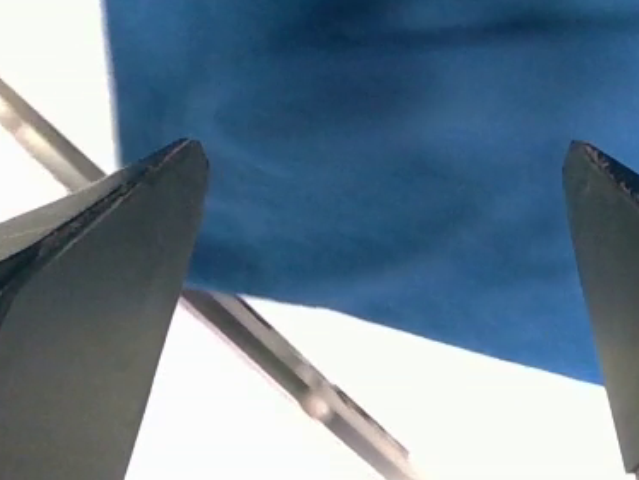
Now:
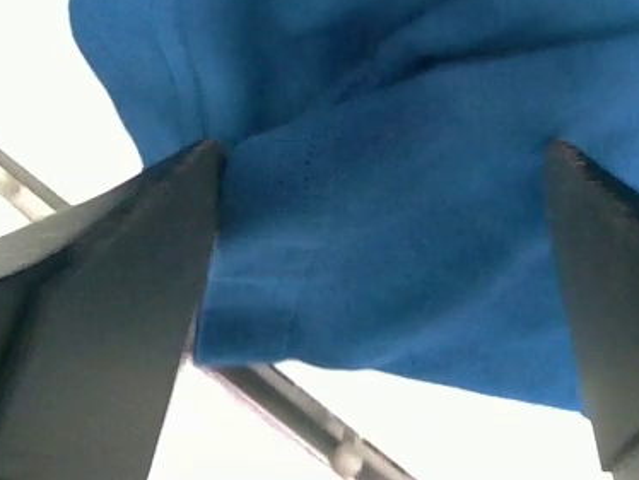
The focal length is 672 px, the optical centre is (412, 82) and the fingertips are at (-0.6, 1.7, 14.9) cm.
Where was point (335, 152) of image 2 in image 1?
[325, 105]
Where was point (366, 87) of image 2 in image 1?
[356, 41]
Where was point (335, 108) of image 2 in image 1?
[325, 60]
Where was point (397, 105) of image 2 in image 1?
[386, 64]
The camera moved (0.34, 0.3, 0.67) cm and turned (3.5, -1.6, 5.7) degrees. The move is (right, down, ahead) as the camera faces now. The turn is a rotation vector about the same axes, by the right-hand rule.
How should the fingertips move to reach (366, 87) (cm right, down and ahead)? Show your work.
Match in image 1: (356, 41)
Lens distortion: small
Corrected for the turn = (356, 41) rotated by (-3.5, 1.6, -5.7) degrees = (373, 87)
Shift in x = 373 − 366 = 7 px, too small to triangulate
Estimated depth ≈ 15.5 cm
Right of the camera = (x − centre x) × depth / focal length = (366 − 412) × 15.5 / 672 = -1.1 cm
Down from the camera = (y − centre y) × depth / focal length = (87 − 82) × 15.5 / 672 = 0.1 cm
From the fingertips = (right, down, depth) − fingertips = (-1.1, 0.1, 15.5) − (-0.6, 1.7, 14.9) = (-0.5, -1.6, 0.6) cm
Between the fingers? no
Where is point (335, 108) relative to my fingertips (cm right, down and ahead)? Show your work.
Match in image 1: (325, 60)
Lens distortion: small
Corrected for the turn = (325, 60) rotated by (-3.5, 1.6, -5.7) degrees = (344, 109)
Shift in x = 344 − 335 = 9 px, too small to triangulate
Estimated depth ≈ 15.5 cm
Right of the camera = (x − centre x) × depth / focal length = (335 − 412) × 15.5 / 672 = -1.8 cm
Down from the camera = (y − centre y) × depth / focal length = (108 − 82) × 15.5 / 672 = 0.6 cm
From the fingertips = (right, down, depth) − fingertips = (-1.8, 0.6, 15.5) − (-0.6, 1.7, 14.9) = (-1.2, -1.1, 0.6) cm
Between the fingers? maybe
